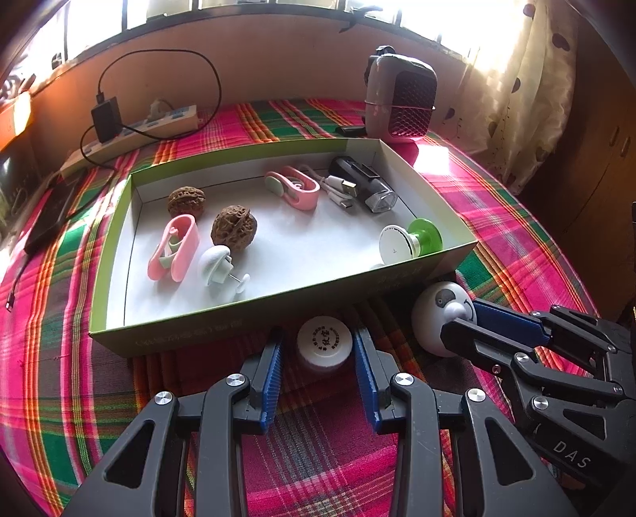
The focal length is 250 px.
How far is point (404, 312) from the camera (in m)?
0.146
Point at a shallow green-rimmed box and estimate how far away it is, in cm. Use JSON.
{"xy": [107, 255], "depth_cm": 10.9}
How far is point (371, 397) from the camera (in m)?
0.074
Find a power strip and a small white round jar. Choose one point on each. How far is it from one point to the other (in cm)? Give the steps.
Power strip: pixel (131, 137), depth ≈ 24.0 cm
Small white round jar: pixel (324, 346), depth ≈ 11.0 cm
Offset in the image plane ≈ 35.8 cm
Depth offset = 24.0 - 11.0 = 13.0 cm
Total distance = √(offset in the image plane² + depth offset²) = √(35.8² + 13.0²) = 38.1 cm
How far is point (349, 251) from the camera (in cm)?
17.0
